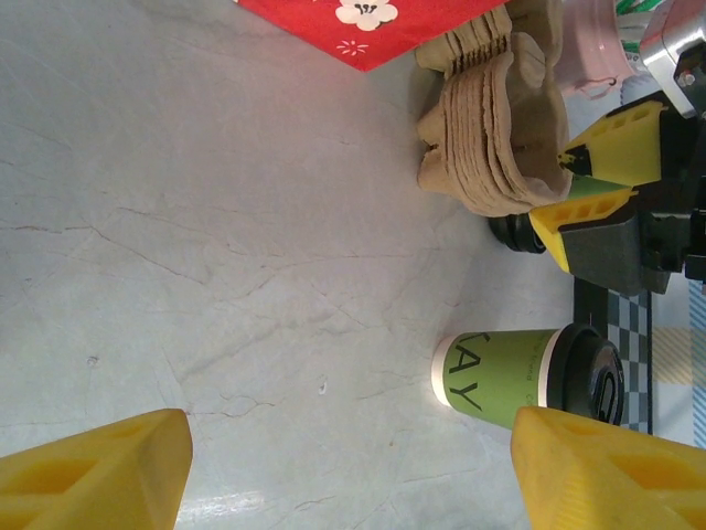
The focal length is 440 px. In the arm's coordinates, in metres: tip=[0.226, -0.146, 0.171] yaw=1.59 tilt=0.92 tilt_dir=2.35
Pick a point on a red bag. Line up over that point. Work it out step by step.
Red bag: pixel (364, 33)
Going straight down, the gripper lands at: (124, 371)
Gap right in the image: about 0.116 m
Gap up in the image: about 0.203 m
Image right, in the arm's axes = (cos(yaw), sin(yaw)) = (cos(1.59), sin(1.59)) = (-0.019, 1.000)
Image up, in the arm's axes = (-sin(yaw), cos(yaw)) = (-1.000, -0.019)
Move = gap right * image right + gap up * image up = 0.116 * (-0.019, 1.000) + 0.203 * (-1.000, -0.019) = (-0.205, 0.112) m
New position = tip + move = (0.226, -0.146) + (-0.205, 0.112) = (0.021, -0.034) m
Length of the move = sqrt((-0.205)^2 + 0.112^2) = 0.234 m
Lined up to begin with (within 0.02 m)? 0.234 >= 0.02, so no
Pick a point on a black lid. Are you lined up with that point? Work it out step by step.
Black lid: pixel (587, 381)
Going straight down, the gripper lands at: (124, 371)
Gap right in the image: about 0.231 m
Gap up in the image: about -0.015 m
Image right, in the arm's axes = (cos(yaw), sin(yaw)) = (cos(1.59), sin(1.59)) = (-0.019, 1.000)
Image up, in the arm's axes = (-sin(yaw), cos(yaw)) = (-1.000, -0.019)
Move = gap right * image right + gap up * image up = 0.231 * (-0.019, 1.000) + (-0.015) * (-1.000, -0.019) = (0.011, 0.231) m
New position = tip + move = (0.226, -0.146) + (0.011, 0.231) = (0.237, 0.085) m
Length of the move = sqrt(0.011^2 + 0.231^2) = 0.231 m
Lined up (within 0.02 m)? 0.231 >= 0.02, so no
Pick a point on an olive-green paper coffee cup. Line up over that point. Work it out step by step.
Olive-green paper coffee cup: pixel (487, 374)
Going straight down, the gripper lands at: (124, 371)
Gap right in the image: about 0.226 m
Gap up in the image: about -0.016 m
Image right, in the arm's axes = (cos(yaw), sin(yaw)) = (cos(1.59), sin(1.59)) = (-0.019, 1.000)
Image up, in the arm's axes = (-sin(yaw), cos(yaw)) = (-1.000, -0.019)
Move = gap right * image right + gap up * image up = 0.226 * (-0.019, 1.000) + (-0.016) * (-1.000, -0.019) = (0.012, 0.226) m
New position = tip + move = (0.226, -0.146) + (0.012, 0.226) = (0.238, 0.080) m
Length of the move = sqrt(0.012^2 + 0.226^2) = 0.226 m
Lined up to begin with (within 0.02 m)? 0.226 >= 0.02, so no
